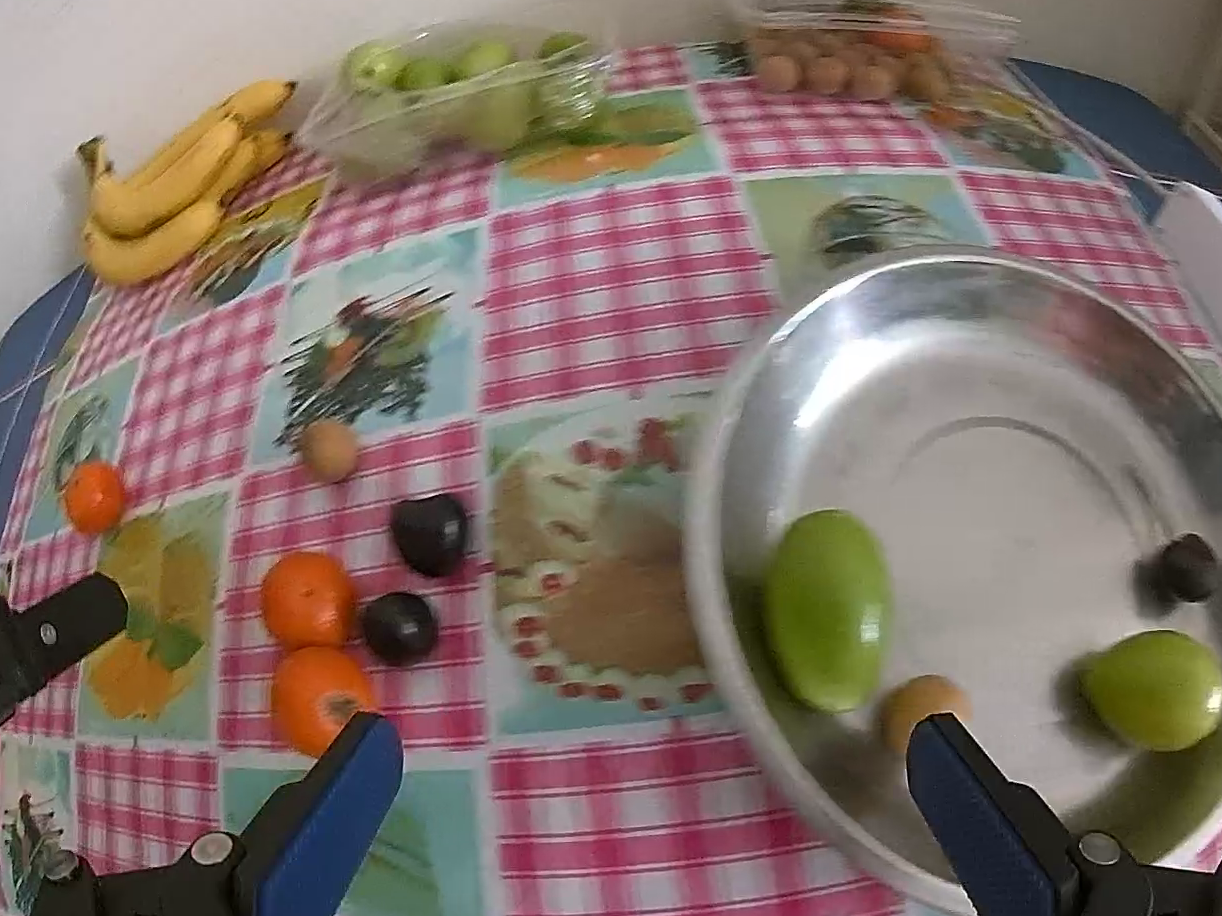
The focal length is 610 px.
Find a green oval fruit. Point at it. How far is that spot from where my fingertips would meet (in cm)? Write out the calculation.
Where the fingertips would meet: at (655, 713), depth: about 12.9 cm
Green oval fruit: at (828, 590), depth: about 15.7 cm
Ahead = object depth - fingertip depth = 15.7 - 12.9 = 2.8 cm
Right of the fingertips: about 4.6 cm
Down from the fingertips: about -2.4 cm
Total distance = sqrt(ahead^2 + right^2 + down^2) = sqrt(2.8^2 + 4.6^2 + (-2.4)^2) = 5.9 cm
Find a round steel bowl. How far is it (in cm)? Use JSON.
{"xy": [1011, 432], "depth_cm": 20.0}
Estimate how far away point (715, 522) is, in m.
0.167
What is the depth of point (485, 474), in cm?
21.5
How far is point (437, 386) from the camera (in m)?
0.233
